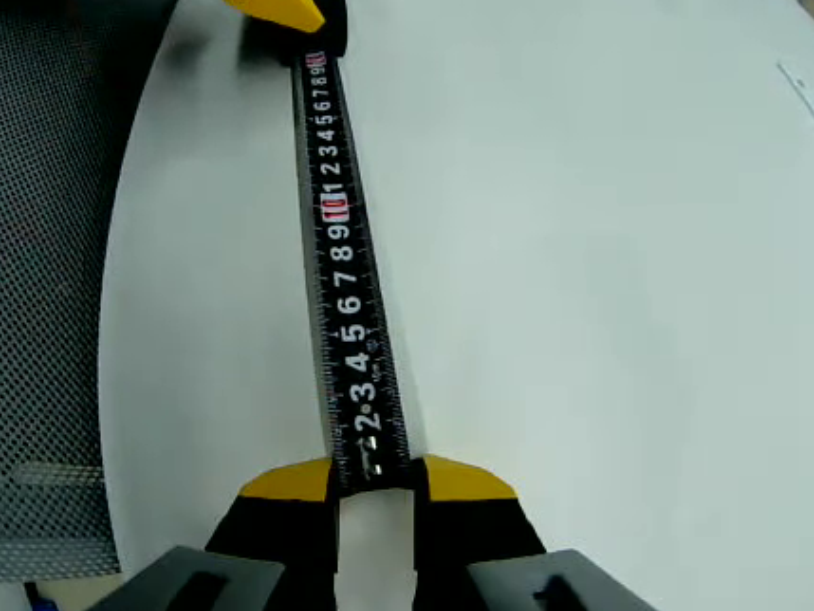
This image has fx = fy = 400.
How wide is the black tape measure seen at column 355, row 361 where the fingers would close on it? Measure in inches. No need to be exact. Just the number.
1

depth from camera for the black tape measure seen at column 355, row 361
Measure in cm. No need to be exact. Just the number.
12

